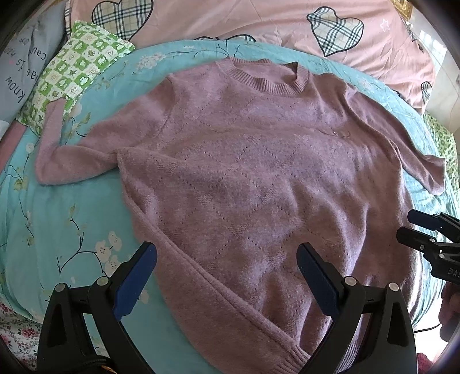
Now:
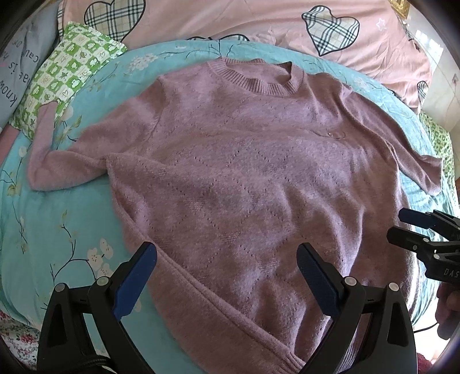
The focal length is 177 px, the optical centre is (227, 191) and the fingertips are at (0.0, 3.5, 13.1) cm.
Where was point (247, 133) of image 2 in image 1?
[255, 130]
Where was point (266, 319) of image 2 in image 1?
[273, 311]
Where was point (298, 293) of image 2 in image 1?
[304, 285]
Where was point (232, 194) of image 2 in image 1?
[241, 188]
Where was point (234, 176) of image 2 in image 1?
[243, 171]
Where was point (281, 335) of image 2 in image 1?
[287, 326]
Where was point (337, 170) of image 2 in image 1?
[342, 168]
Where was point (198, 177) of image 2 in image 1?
[208, 171]
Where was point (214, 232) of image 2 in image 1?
[223, 225]
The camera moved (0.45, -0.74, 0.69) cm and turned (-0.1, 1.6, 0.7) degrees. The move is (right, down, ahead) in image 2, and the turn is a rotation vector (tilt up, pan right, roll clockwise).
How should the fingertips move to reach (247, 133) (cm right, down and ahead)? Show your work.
Same point in image 1: (255, 130)
Lens distortion: small
Corrected for the turn = (255, 130) rotated by (0.1, -1.6, -0.7) degrees = (249, 130)
Parallax in y = 130 - 133 = -3 px, too small to triangulate
Depth by eye ≈ 23.4 cm
Right of the camera ≈ 2.8 cm
Down from the camera ≈ -8.0 cm
Offset = (right, down, depth) - fingertips = (2.8, -8.0, 23.4) - (0.0, 3.5, 13.1) = (2.8, -11.5, 10.3) cm
Between the fingers? no
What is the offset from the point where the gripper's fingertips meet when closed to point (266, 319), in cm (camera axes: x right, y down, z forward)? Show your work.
Same point in image 1: (273, 311)
Lens distortion: too large to triangulate
Depth by eye ≈ 15.2 cm
Right of the camera ≈ 4.3 cm
Down from the camera ≈ 13.9 cm
Offset = (right, down, depth) - fingertips = (4.3, 13.9, 15.2) - (0.0, 3.5, 13.1) = (4.3, 10.4, 2.1) cm
Between the fingers? no
